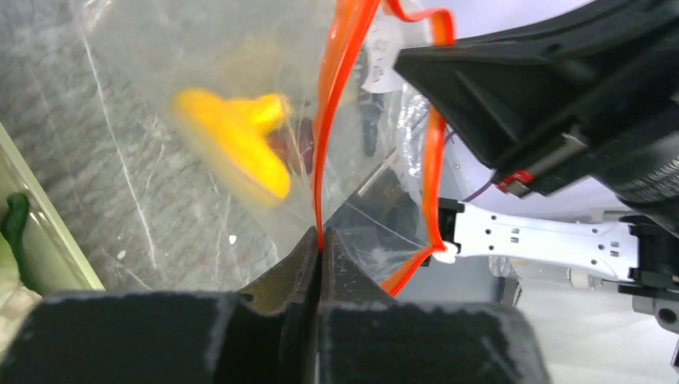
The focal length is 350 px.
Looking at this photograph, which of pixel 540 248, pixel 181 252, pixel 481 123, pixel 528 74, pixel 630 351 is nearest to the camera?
pixel 528 74

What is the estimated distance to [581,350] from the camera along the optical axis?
954mm

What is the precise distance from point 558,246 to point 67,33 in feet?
1.700

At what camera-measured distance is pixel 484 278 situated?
76.5 cm

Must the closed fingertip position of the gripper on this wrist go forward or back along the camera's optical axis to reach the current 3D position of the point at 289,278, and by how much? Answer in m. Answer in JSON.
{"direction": "back", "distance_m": 0.061}

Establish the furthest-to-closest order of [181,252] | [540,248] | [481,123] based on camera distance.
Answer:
[540,248] > [181,252] > [481,123]

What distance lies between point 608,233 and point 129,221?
0.491 meters

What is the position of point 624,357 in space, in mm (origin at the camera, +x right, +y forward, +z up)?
(746, 893, -426)

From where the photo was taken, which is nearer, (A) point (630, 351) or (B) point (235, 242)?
(B) point (235, 242)

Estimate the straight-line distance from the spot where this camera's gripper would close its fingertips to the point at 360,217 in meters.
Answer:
0.338

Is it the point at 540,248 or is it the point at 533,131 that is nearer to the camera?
the point at 533,131

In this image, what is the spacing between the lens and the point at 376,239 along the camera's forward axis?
0.472m

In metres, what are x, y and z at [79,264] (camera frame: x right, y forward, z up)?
(-0.169, 0.223, -0.046)

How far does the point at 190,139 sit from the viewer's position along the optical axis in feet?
1.159

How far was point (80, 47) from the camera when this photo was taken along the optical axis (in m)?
0.294

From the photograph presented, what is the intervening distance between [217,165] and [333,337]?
0.367 metres

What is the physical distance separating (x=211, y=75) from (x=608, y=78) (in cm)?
35.0

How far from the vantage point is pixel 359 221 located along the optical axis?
18.99 inches

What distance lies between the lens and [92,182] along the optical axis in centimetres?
29.7

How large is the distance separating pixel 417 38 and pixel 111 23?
283mm

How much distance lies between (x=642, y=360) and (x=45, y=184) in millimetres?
1248

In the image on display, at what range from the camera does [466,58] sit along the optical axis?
166 mm

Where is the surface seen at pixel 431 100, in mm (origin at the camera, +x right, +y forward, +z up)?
(53, 195, 53)

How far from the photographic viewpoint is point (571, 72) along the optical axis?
0.450ft

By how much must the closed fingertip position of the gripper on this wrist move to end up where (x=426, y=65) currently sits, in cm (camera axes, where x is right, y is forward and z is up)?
(5.3, 3.4, 8.6)

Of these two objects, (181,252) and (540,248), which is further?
(540,248)

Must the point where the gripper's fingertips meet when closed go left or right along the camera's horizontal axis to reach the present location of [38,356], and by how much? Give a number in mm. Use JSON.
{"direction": "left", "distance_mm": 20}
